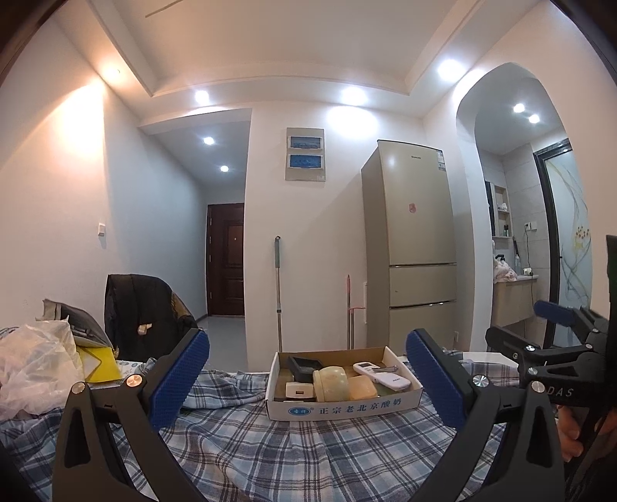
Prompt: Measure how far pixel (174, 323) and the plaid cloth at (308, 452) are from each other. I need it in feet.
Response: 4 feet

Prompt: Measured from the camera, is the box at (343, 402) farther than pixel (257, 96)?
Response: no

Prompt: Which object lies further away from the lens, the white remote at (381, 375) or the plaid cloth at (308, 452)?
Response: the white remote

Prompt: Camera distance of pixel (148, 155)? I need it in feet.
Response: 7 feet

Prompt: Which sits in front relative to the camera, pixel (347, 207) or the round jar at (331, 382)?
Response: the round jar at (331, 382)

